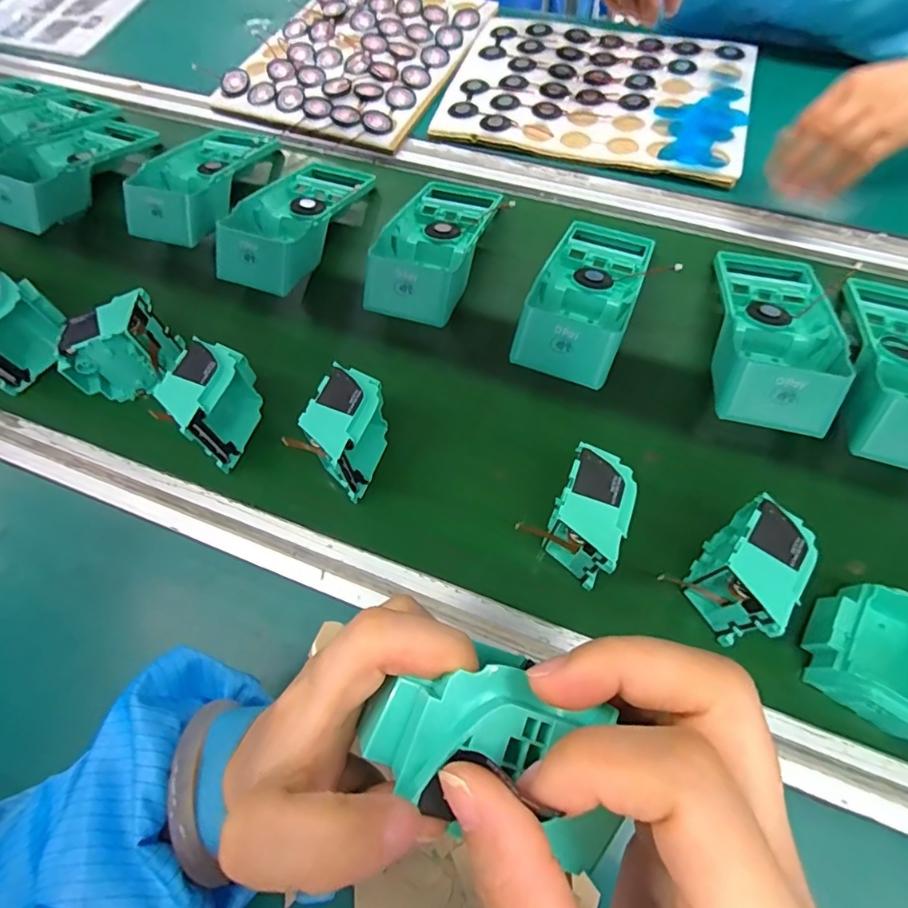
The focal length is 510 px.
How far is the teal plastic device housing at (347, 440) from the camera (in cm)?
38.0
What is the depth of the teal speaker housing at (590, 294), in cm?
44.6
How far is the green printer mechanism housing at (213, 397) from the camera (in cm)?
40.0
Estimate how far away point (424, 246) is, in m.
0.449
